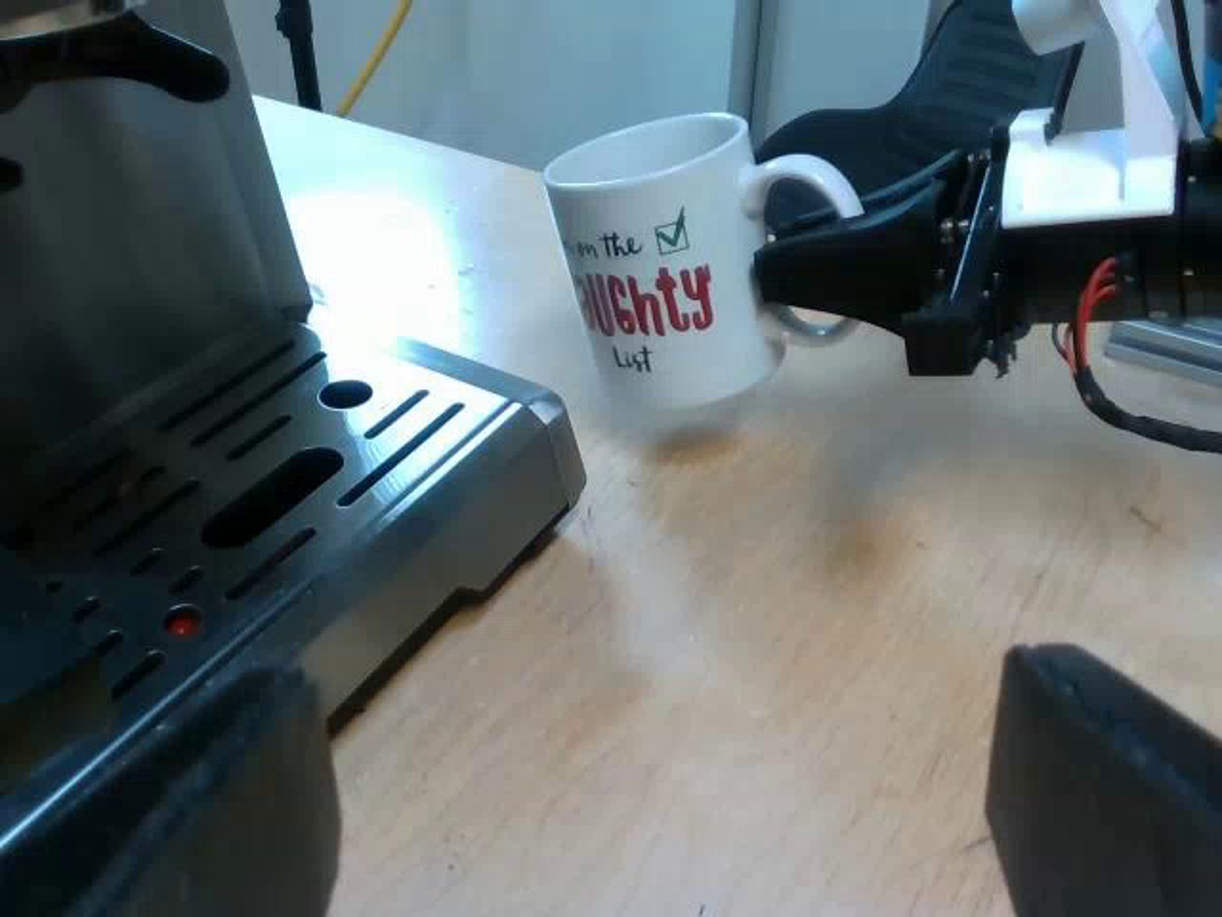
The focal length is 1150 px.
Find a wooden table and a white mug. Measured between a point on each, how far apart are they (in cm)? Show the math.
Wooden table: pixel (804, 631), depth: about 40.9 cm
White mug: pixel (659, 258), depth: about 42.1 cm
Gap in the image plane: about 14.3 cm
Depth gap = 42.1 - 40.9 = 1.2 cm
Total distance = sqrt(gap in the image plane^2 + depth gap^2) = sqrt(14.3^2 + 1.2^2) = 14.4 cm
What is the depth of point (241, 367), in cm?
42.8
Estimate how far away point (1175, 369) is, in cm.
54.7
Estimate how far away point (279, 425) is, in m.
0.401
